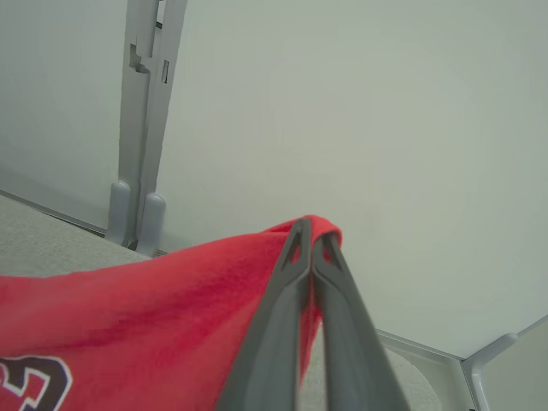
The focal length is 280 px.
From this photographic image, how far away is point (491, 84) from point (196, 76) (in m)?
0.459

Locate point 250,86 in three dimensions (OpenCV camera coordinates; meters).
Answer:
(-0.037, -0.191, 0.454)

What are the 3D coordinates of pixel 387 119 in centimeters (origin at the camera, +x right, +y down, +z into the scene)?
(18.6, -14.1, 44.4)

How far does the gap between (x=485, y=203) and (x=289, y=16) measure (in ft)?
1.547

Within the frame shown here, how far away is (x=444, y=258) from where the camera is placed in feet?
1.888

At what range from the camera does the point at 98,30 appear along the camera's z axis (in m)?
0.445

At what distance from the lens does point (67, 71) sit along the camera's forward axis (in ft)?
1.599

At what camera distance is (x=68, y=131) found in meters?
0.552

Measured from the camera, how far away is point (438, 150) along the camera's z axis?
1.496ft

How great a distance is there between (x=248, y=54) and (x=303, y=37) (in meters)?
0.088

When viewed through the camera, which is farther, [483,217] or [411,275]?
[411,275]

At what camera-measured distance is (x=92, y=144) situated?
561 millimetres

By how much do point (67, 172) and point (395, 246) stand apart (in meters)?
0.699

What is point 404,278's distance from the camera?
2.048ft

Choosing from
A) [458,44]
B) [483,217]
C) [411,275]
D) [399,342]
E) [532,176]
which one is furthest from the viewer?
[399,342]

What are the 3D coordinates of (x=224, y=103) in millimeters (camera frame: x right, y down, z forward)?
(-82, -170, 476)

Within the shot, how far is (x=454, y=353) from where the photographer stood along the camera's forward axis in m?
0.750

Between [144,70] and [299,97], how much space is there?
256 mm

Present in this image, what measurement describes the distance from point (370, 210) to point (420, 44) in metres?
0.291

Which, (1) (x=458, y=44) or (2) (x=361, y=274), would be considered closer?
(1) (x=458, y=44)

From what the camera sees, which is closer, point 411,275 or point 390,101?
point 390,101

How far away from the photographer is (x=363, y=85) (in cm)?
42.4

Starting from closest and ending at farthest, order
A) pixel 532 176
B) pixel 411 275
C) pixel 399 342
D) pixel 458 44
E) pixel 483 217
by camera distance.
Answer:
pixel 458 44 → pixel 532 176 → pixel 483 217 → pixel 411 275 → pixel 399 342
